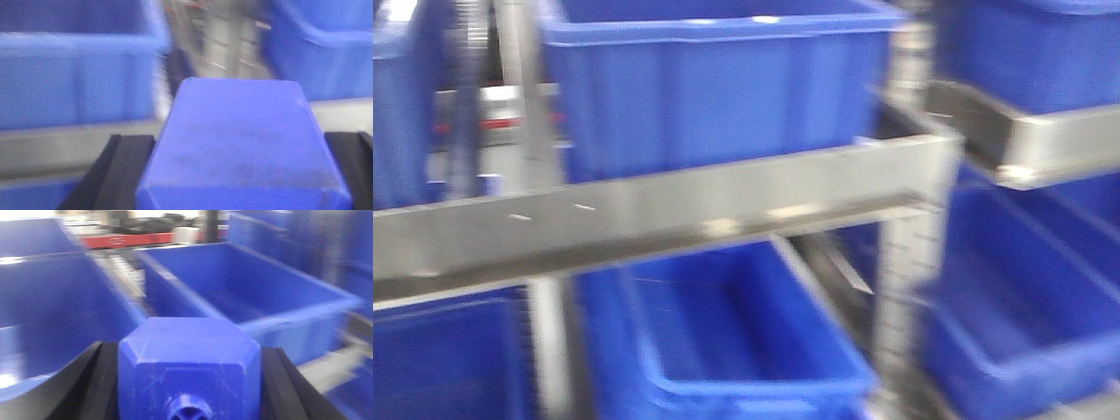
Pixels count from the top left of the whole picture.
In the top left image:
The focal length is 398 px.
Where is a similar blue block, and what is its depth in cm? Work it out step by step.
Position in the image: (239, 154)
Edges: (146, 168), (338, 168)
Span in pixels = 338 − 146 = 192 px
Real span ≈ 4.1 cm
Depth = focal length × real span ÷ span in pixels = 398 × 4.1 ÷ 192 = 8.5 cm
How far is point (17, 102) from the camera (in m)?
0.526
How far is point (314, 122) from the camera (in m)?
0.106
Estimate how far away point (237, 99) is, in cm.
11.5
